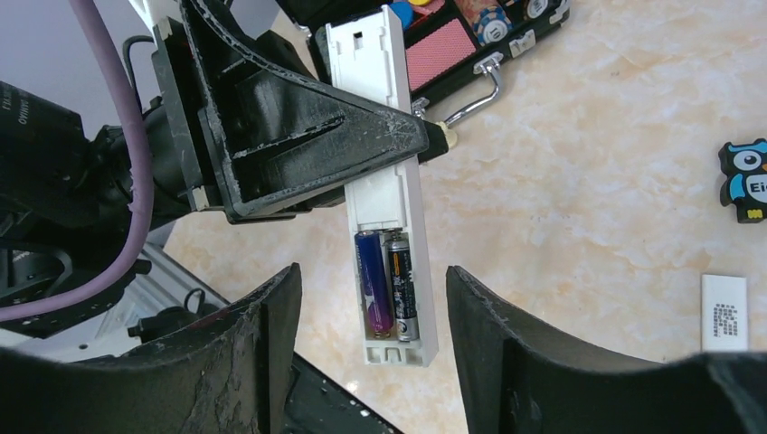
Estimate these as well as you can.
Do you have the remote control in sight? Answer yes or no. yes
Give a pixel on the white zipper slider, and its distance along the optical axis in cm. I can't spot any white zipper slider.
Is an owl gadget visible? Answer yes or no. yes
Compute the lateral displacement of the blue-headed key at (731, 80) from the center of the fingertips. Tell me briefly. I can't spot any blue-headed key.
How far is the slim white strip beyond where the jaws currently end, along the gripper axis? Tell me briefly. Approx. 6.7 centimeters.
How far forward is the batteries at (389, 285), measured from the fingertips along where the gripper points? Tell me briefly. Roughly 0.6 centimeters.
